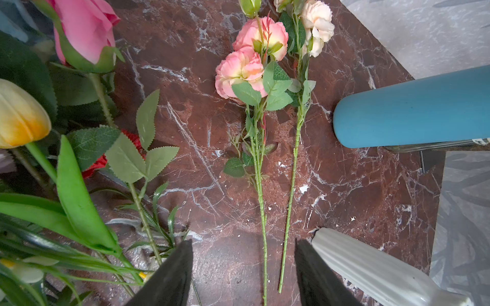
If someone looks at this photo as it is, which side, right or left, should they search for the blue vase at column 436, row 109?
right
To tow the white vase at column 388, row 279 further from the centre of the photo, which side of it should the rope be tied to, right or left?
right
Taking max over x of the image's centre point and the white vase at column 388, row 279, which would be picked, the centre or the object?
the object
